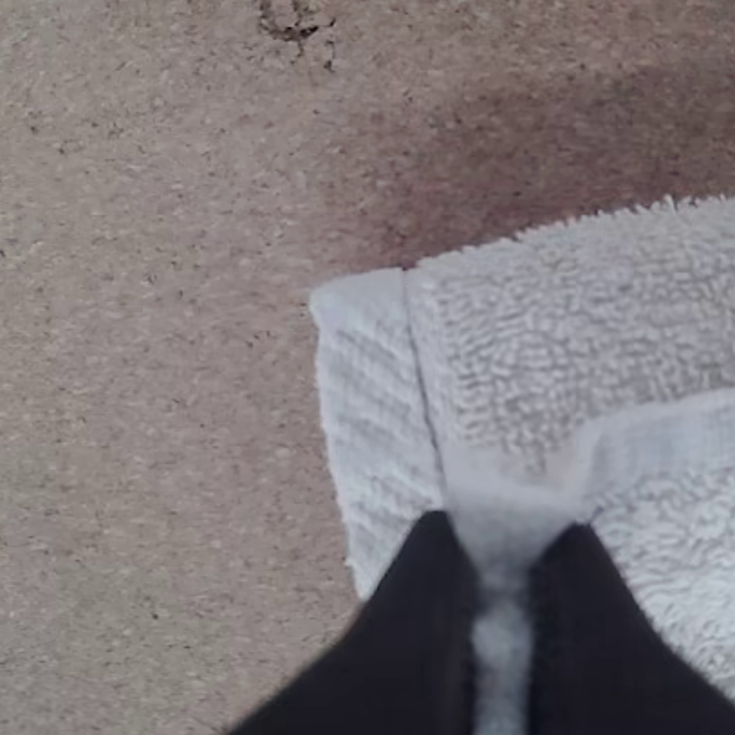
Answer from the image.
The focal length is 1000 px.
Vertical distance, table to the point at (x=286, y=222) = 0.000m.
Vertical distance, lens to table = 0.148m.
